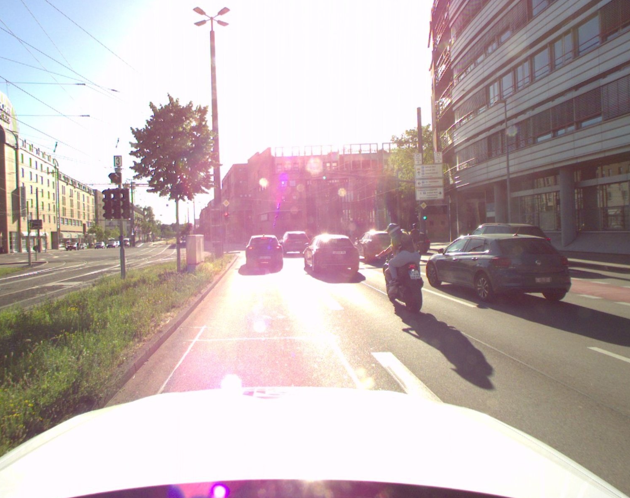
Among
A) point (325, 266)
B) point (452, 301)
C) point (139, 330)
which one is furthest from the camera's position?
point (325, 266)

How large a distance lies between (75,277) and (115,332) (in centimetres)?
1466

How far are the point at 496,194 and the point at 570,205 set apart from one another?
6391mm

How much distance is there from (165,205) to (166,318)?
45917 millimetres

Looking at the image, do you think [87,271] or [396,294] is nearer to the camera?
[396,294]

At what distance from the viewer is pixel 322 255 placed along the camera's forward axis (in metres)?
15.1

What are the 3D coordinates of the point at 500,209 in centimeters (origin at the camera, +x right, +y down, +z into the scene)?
(1165, -257, 2760)

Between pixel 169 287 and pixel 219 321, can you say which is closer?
pixel 219 321

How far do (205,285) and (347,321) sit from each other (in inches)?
188

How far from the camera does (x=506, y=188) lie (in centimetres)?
2773

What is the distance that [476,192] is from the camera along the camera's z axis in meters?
37.3

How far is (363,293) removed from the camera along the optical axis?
415 inches

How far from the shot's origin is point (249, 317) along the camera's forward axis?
7325 mm

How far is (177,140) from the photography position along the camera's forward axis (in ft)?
38.9

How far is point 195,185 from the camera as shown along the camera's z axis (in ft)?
42.9

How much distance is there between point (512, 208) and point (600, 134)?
6402 millimetres

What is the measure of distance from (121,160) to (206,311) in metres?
9.01

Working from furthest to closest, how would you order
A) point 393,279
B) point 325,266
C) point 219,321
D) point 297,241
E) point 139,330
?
point 297,241 > point 325,266 > point 393,279 > point 219,321 > point 139,330

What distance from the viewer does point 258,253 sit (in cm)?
1784

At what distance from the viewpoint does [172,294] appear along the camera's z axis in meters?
8.91

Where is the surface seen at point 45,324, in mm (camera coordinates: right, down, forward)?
(-4478, 1239, 6310)

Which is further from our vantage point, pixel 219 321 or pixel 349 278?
pixel 349 278

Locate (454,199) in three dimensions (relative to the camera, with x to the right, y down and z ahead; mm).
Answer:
(12816, -4699, 40216)
